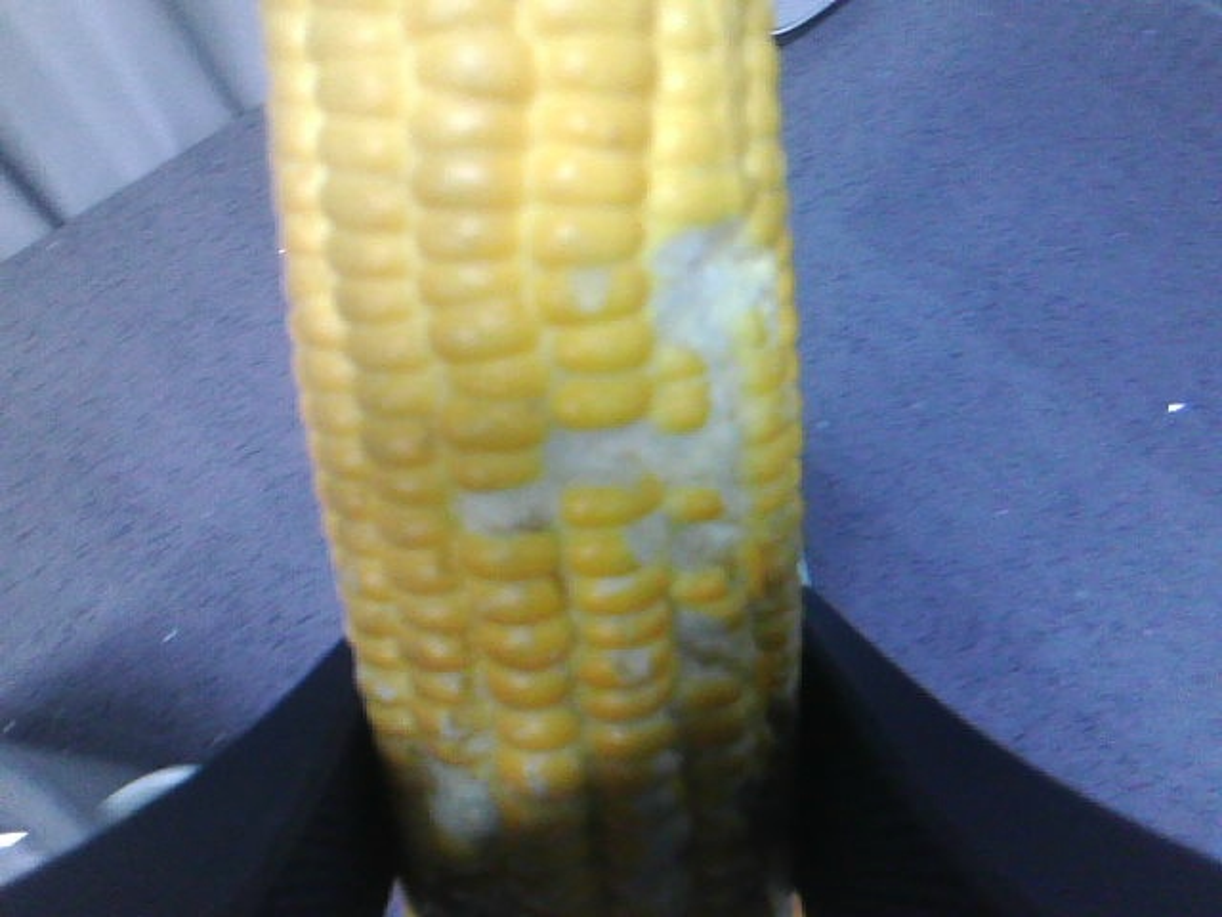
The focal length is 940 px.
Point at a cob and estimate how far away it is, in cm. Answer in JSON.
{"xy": [531, 190], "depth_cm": 7.1}
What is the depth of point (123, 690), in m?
0.41
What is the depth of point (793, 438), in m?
0.09
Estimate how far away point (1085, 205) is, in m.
0.47
